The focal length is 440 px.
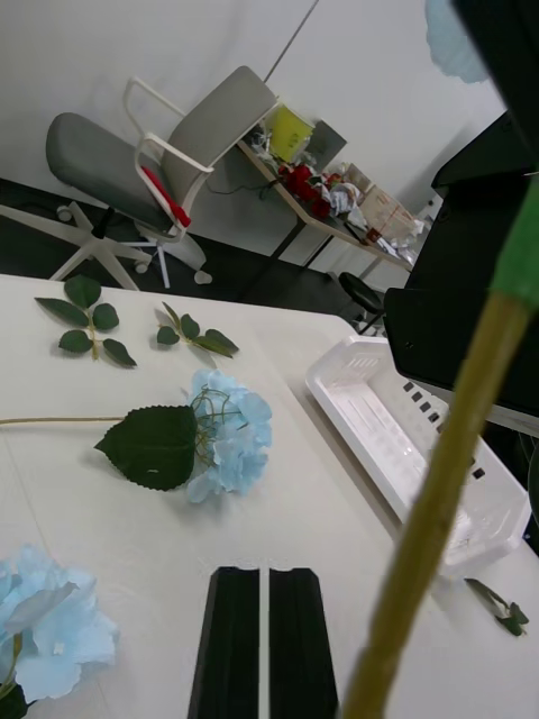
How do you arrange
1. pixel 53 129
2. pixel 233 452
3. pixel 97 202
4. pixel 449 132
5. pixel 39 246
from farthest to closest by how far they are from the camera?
pixel 449 132, pixel 97 202, pixel 39 246, pixel 53 129, pixel 233 452

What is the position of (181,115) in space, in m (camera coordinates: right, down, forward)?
(-0.359, -1.027, 1.834)

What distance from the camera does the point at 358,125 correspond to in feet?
8.648

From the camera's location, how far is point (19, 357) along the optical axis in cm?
41.6

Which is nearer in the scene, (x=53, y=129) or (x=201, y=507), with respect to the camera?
(x=201, y=507)

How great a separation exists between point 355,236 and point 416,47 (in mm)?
1160

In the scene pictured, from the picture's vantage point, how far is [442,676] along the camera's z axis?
488mm

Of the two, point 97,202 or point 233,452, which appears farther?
point 97,202

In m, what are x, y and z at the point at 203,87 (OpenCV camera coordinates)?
(-0.284, -1.226, 1.960)

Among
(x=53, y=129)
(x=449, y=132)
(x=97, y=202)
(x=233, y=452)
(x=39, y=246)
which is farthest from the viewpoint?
(x=449, y=132)

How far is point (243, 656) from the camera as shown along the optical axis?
80 millimetres

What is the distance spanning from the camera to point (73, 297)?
0.518m

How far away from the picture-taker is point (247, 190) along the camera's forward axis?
2.692 metres

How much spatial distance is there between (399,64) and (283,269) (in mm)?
1496

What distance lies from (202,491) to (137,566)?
0.090 meters

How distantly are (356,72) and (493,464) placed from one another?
232.1 cm

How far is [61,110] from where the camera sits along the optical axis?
5.704 ft

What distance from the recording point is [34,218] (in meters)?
1.676

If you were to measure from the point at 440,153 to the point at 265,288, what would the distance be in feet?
5.674

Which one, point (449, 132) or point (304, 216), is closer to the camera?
point (304, 216)

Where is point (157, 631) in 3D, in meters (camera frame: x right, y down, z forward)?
(-0.082, 0.205, 0.328)

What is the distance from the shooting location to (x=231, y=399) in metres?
0.471

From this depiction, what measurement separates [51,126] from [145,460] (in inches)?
58.10
